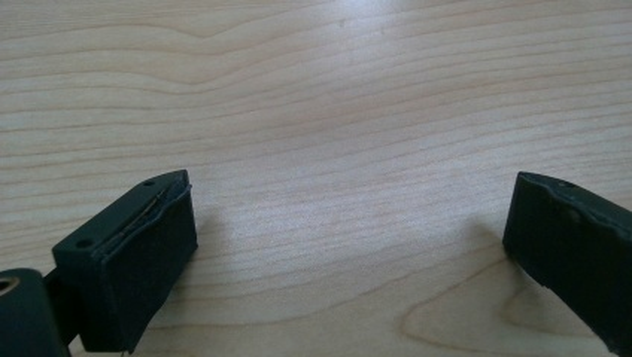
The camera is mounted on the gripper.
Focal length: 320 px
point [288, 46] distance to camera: 13.1 cm.
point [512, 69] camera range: 12.6 cm.
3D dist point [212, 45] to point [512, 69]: 12.0 cm.
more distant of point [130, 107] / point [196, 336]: Point [130, 107].
